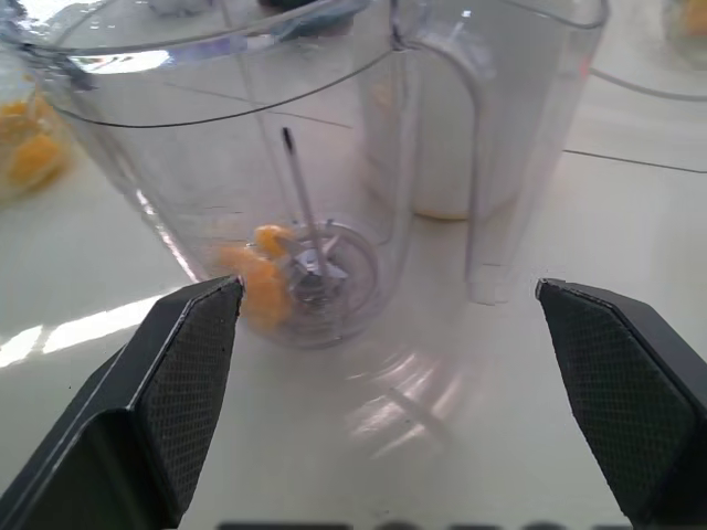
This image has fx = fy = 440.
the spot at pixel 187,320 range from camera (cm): 7.2
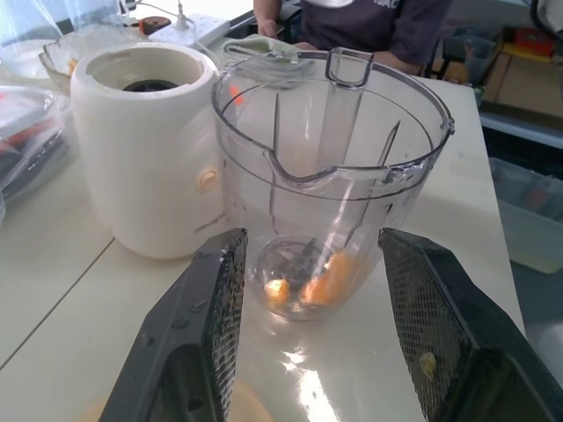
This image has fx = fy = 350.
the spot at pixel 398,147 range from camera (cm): 22.5
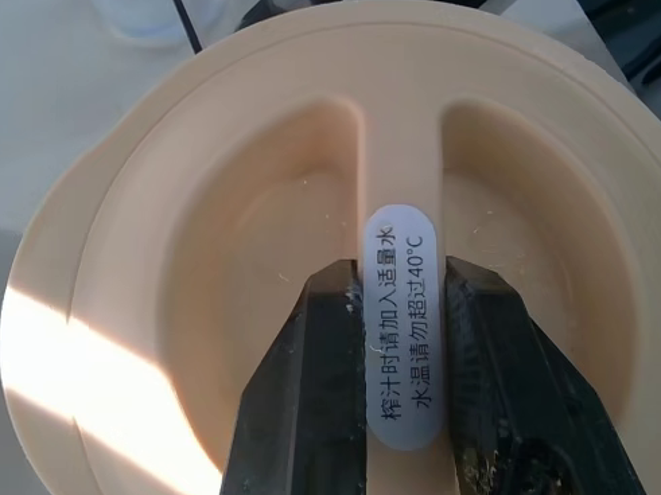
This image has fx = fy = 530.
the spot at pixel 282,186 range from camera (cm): 12.3
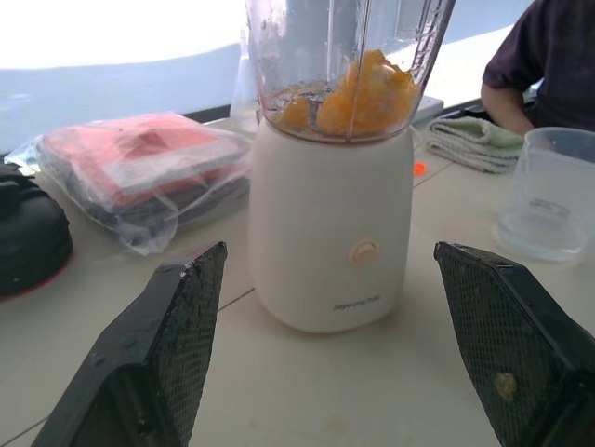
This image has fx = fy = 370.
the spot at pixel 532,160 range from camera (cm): 37.1
